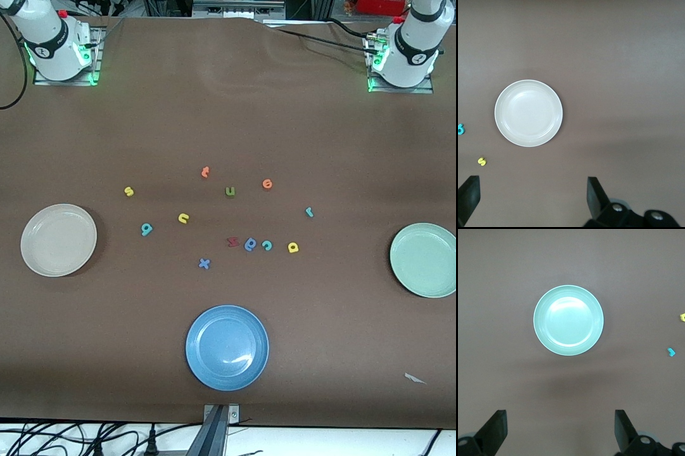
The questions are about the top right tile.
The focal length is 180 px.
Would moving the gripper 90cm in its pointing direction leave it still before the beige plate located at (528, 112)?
no

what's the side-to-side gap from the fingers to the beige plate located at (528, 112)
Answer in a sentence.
The horizontal offset in the image from the tool tip to the beige plate located at (528, 112) is 4.2cm to the left.

